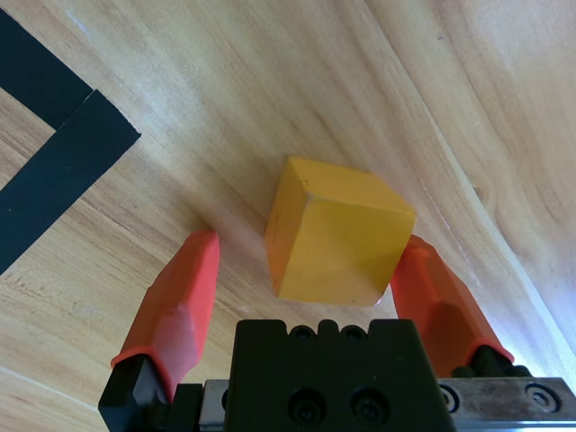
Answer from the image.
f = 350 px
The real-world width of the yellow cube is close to 52 mm.
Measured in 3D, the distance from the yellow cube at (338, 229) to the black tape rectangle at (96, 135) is 90 mm.
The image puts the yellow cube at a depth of 109 mm.
